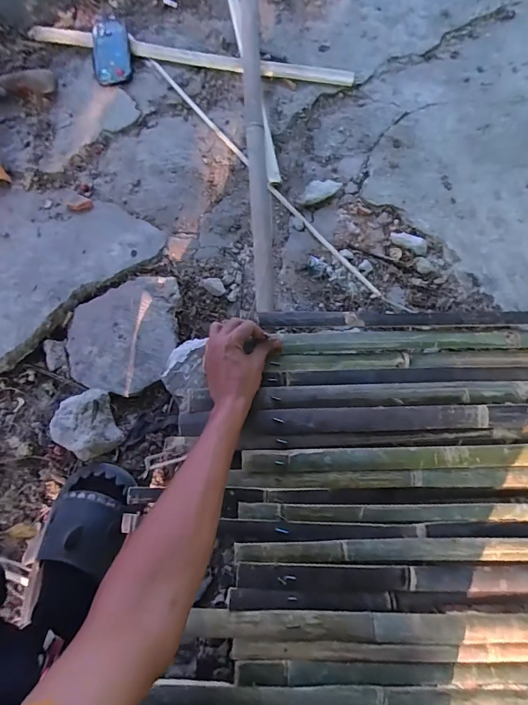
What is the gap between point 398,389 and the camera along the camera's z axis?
59.8 centimetres

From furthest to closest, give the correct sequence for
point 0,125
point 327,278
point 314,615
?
point 0,125, point 327,278, point 314,615

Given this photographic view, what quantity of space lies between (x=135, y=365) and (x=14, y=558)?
1.183 ft

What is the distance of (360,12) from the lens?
93.7 centimetres

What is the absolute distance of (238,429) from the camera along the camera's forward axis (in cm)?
50.1

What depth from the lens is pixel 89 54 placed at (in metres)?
0.948

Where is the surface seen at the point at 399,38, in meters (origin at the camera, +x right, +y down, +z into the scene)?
(0.317, -0.735, 0.905)

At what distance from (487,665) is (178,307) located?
2.270 feet

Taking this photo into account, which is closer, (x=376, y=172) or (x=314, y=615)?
(x=314, y=615)

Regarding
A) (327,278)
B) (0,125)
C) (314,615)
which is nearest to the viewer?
(314,615)

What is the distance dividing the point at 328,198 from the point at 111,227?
1.426 feet

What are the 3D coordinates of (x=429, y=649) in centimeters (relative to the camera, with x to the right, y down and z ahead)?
(21.7, 39.1, 50.9)

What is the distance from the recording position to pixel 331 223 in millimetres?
756

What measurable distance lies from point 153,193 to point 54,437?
0.513m

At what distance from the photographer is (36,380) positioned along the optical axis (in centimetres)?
66.0

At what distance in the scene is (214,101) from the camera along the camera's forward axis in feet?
2.905

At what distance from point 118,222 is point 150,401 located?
0.377 meters

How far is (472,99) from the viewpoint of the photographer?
2.781 feet

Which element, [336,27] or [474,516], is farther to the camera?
[336,27]

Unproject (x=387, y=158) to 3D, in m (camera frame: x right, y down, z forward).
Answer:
(0.255, -0.401, 0.800)

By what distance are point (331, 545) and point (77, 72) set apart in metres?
1.151

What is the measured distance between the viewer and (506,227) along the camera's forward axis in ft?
2.448
